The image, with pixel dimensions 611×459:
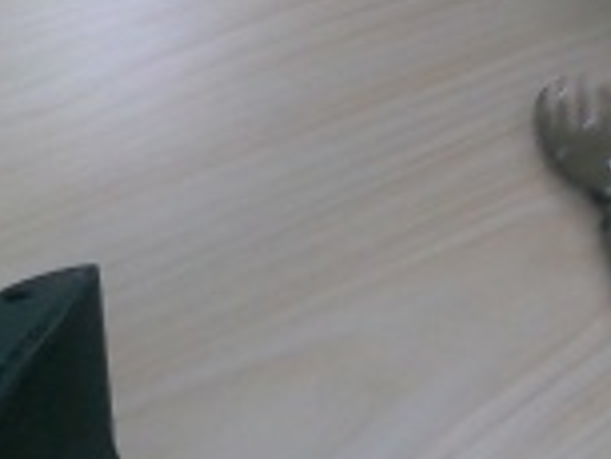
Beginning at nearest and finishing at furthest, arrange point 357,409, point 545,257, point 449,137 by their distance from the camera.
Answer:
1. point 357,409
2. point 545,257
3. point 449,137

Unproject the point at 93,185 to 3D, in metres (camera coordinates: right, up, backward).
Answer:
(-0.054, 0.011, -0.225)

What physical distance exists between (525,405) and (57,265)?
0.114 metres

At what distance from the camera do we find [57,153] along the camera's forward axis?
0.760ft

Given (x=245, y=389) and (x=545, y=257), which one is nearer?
(x=245, y=389)

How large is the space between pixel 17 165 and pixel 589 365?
0.499ft

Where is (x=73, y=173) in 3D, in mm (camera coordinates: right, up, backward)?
(-60, 14, -227)

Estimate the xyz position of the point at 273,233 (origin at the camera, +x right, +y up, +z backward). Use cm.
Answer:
(-0.8, -0.1, -22.0)

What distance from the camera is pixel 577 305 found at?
0.212 m

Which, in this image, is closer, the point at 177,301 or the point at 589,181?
the point at 177,301

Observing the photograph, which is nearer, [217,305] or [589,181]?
[217,305]

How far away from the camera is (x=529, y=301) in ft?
0.697

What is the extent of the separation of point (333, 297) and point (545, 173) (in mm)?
75

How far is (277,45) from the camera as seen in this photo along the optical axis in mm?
267

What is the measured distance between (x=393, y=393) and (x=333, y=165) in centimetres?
7.1

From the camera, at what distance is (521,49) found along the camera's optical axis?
275 millimetres

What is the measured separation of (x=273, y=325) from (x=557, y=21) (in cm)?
15.4

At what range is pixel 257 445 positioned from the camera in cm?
18.2

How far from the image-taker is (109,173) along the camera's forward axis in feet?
0.749

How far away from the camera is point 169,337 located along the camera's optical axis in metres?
0.198

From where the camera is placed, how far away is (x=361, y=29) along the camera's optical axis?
0.906ft

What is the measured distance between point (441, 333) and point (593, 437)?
41 mm

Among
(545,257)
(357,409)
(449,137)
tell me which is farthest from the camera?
(449,137)
